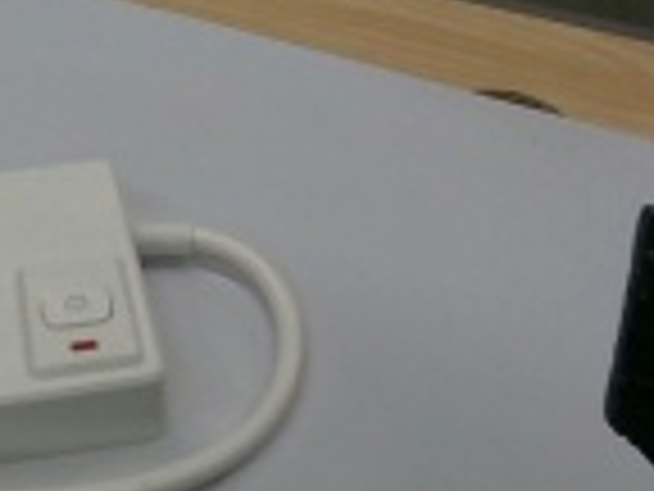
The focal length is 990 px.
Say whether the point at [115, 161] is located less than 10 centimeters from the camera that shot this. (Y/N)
N
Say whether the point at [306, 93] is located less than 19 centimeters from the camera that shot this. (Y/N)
N
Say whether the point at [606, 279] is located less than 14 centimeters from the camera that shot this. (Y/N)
N
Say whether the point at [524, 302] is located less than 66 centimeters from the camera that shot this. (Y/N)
Y
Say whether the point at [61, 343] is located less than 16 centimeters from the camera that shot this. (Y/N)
N
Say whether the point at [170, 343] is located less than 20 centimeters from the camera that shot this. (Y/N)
N
